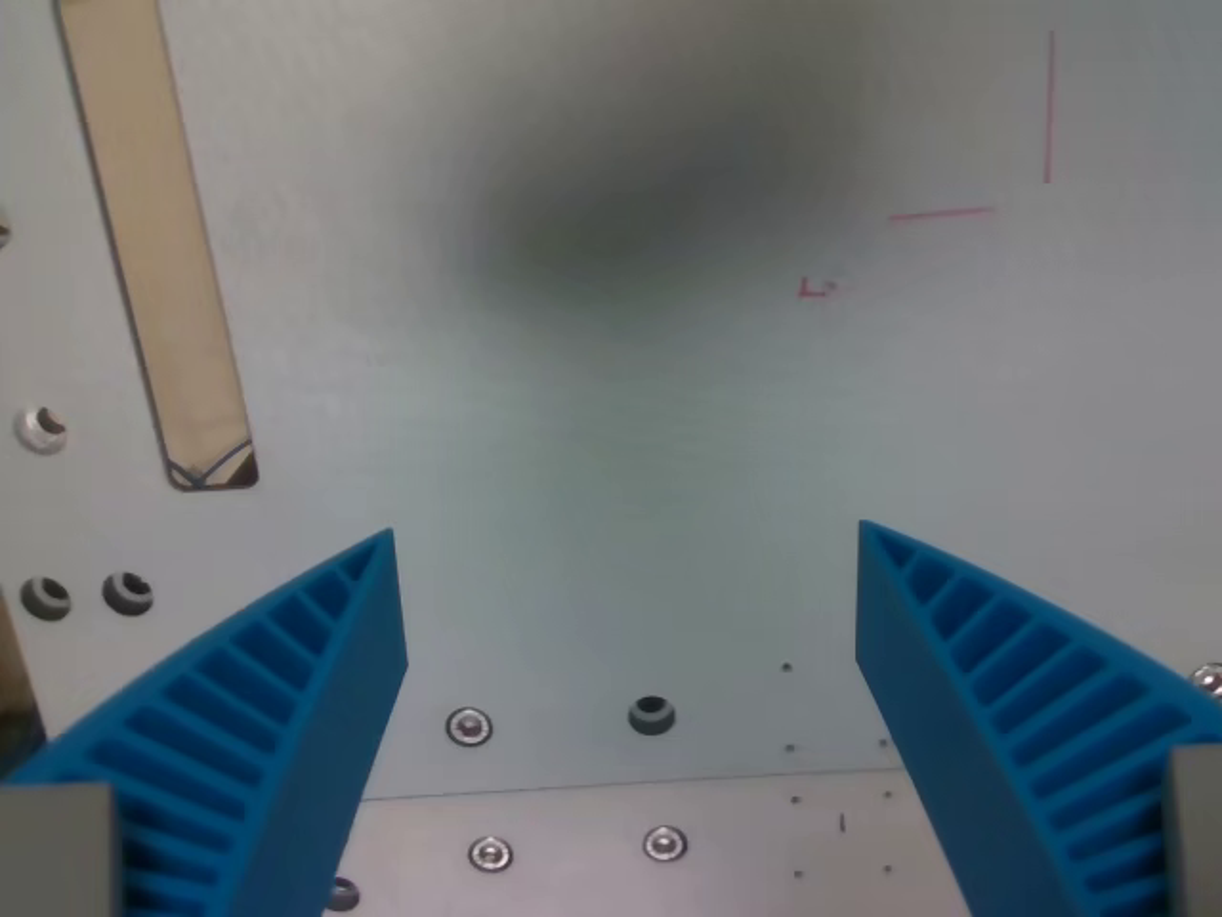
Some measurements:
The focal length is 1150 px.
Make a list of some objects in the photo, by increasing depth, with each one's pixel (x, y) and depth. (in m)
- wooden strip: [121, 65], 0.350 m
- wooden strip: [16, 692], 0.446 m

